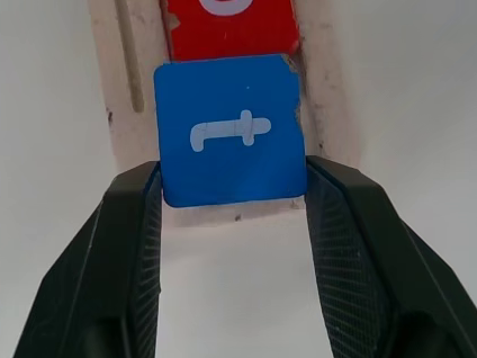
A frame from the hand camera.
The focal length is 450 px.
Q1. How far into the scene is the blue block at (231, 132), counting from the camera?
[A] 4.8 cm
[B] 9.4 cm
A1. [B]

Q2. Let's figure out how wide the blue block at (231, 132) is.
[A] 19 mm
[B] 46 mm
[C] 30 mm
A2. [C]

